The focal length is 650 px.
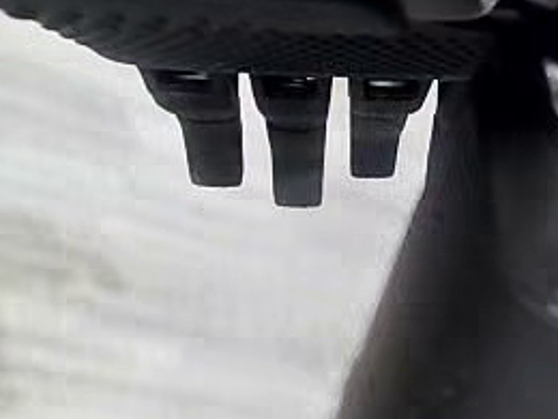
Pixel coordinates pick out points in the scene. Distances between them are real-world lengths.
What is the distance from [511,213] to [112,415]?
0.57 meters

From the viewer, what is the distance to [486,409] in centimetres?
7.4

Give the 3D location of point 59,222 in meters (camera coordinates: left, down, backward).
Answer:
(0.183, 0.010, -0.587)

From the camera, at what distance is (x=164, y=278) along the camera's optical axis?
61.2 cm

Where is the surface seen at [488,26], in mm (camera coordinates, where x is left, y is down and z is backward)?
(-23, -21, -70)

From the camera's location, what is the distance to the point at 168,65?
0.09 metres

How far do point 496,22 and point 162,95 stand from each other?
76mm

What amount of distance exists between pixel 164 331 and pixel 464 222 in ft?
1.83

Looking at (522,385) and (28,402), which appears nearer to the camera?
(522,385)

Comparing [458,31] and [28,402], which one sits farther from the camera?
[28,402]

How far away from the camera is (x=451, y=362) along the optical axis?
7.5 centimetres

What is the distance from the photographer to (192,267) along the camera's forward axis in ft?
2.04

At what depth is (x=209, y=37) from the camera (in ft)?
0.27

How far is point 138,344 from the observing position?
0.60 meters

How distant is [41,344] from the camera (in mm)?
571

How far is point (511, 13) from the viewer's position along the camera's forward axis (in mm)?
67

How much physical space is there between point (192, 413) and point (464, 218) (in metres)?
0.57

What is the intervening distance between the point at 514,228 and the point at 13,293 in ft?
1.84

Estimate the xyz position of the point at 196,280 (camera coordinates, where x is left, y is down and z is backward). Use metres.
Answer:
(0.074, 0.065, -0.622)

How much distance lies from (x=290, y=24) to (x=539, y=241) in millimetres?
37
